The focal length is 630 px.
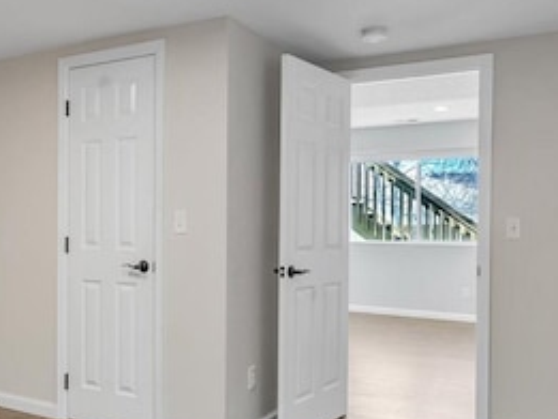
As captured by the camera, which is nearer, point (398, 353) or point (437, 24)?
point (437, 24)

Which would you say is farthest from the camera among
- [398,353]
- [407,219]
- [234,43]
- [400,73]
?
[407,219]

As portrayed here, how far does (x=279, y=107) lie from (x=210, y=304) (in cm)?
129

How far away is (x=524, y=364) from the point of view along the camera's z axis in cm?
369

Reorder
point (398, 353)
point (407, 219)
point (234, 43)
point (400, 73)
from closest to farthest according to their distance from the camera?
point (234, 43) < point (400, 73) < point (398, 353) < point (407, 219)

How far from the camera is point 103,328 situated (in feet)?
11.8

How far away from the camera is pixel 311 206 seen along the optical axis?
3.69 meters

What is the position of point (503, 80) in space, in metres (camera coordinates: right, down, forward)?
(1.24, -0.73, 3.76)

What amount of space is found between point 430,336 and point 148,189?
446 cm

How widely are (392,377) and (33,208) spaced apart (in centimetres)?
312

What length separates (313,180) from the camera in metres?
3.72

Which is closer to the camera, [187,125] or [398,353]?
[187,125]

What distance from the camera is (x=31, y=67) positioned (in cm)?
387

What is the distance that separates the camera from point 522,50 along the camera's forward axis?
3.72 m

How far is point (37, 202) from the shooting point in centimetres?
384

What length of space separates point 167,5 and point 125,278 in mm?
1524

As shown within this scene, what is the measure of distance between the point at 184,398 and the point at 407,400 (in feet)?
6.04

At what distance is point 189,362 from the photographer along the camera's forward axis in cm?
334

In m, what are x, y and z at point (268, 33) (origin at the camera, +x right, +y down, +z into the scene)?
(-0.08, -1.00, 3.60)

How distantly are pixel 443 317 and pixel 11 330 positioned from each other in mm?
5734

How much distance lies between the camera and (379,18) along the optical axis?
3.35 meters

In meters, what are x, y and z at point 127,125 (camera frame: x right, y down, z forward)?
(-0.88, -0.49, 3.54)
